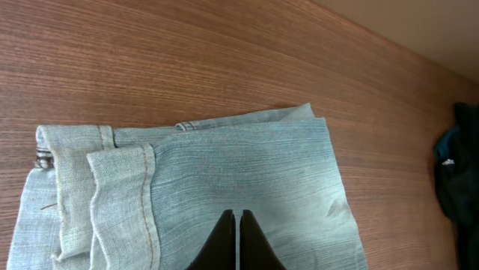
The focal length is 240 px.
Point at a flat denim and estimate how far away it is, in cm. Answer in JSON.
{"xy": [247, 160], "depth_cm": 20.0}
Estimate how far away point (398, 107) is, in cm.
41.6
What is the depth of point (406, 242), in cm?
36.9
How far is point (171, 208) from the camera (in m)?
0.168
